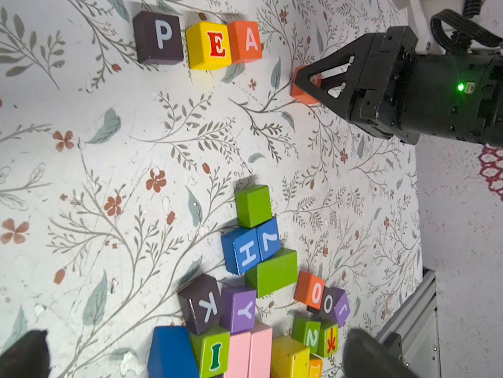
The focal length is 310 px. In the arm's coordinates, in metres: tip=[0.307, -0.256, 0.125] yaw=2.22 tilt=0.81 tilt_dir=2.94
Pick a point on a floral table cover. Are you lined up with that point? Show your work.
Floral table cover: pixel (11, 175)
Going straight down, the gripper lands at: (84, 260)
Gap right in the picture ≈ -0.041 m
Gap up in the picture ≈ 0.051 m
Picture right, in the arm's axes = (cos(yaw), sin(yaw)) = (cos(2.22), sin(2.22)) = (-0.605, 0.797)
Picture up, in the arm's axes = (-sin(yaw), cos(yaw)) = (-0.797, -0.605)
Move = gap right * picture right + gap up * picture up = -0.041 * (-0.605, 0.797) + 0.051 * (-0.797, -0.605) = (-0.016, -0.064) m
Target = tip + move = (0.307, -0.256) + (-0.016, -0.064) = (0.291, -0.320) m
Distance to move = sqrt((-0.016)^2 + (-0.064)^2) = 0.066 m
Lined up (within 0.02 m)? 0.066 >= 0.02, so no
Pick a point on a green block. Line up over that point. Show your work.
Green block: pixel (251, 198)
Going straight down, the gripper lands at: (84, 260)
Gap right in the picture ≈ 0.138 m
Gap up in the picture ≈ 0.032 m
Picture right, in the arm's axes = (cos(yaw), sin(yaw)) = (cos(2.22), sin(2.22)) = (-0.605, 0.797)
Picture up, in the arm's axes = (-sin(yaw), cos(yaw)) = (-0.797, -0.605)
Move = gap right * picture right + gap up * picture up = 0.138 * (-0.605, 0.797) + 0.032 * (-0.797, -0.605) = (-0.109, 0.091) m
Target = tip + move = (0.307, -0.256) + (-0.109, 0.091) = (0.198, -0.165) m
Distance to move = sqrt((-0.109)^2 + 0.091^2) = 0.142 m
Lined up before moving (within 0.02 m)? 0.142 >= 0.02, so no
